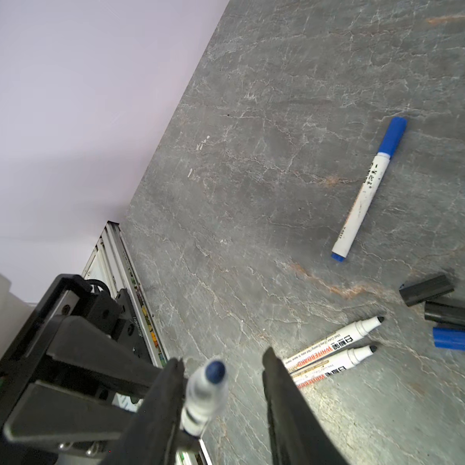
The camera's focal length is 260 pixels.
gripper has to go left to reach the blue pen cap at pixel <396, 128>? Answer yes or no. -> No.
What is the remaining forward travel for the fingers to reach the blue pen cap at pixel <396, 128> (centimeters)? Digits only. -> 19.7
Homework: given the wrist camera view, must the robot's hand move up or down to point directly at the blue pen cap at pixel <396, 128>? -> up
